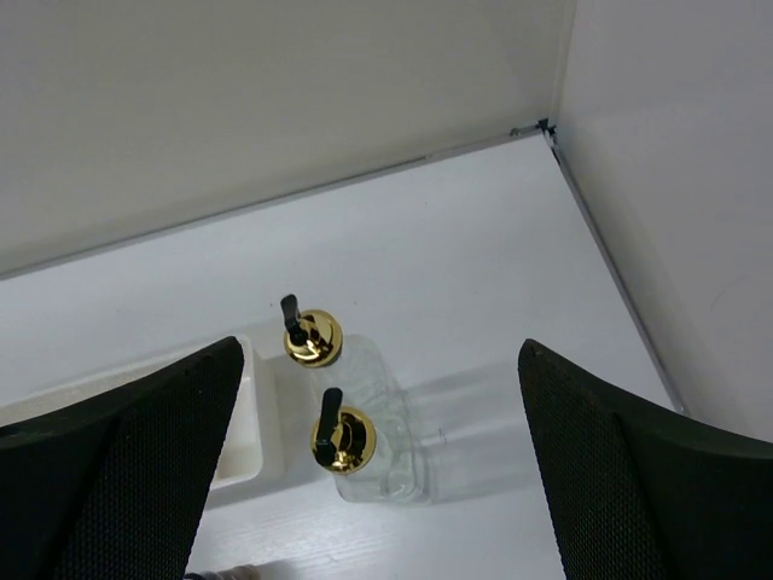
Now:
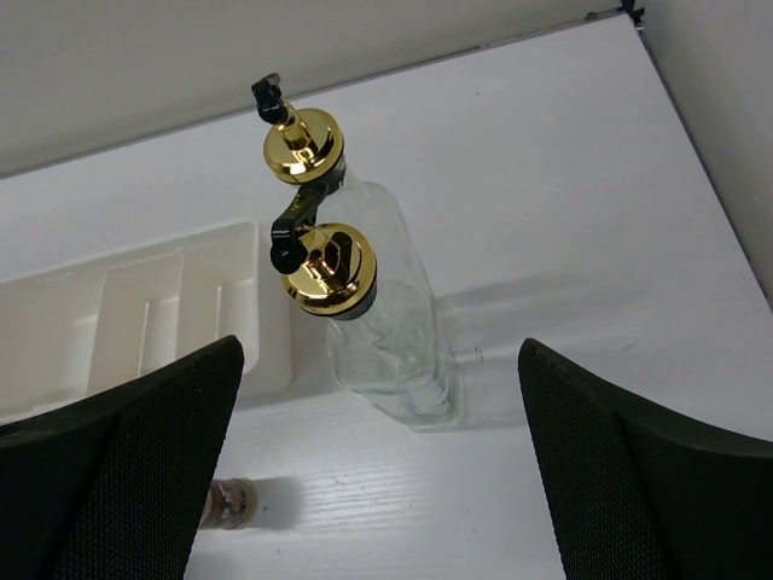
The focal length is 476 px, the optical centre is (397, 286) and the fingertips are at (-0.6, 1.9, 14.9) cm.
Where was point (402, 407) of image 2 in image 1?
[381, 489]
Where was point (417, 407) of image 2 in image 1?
[394, 488]
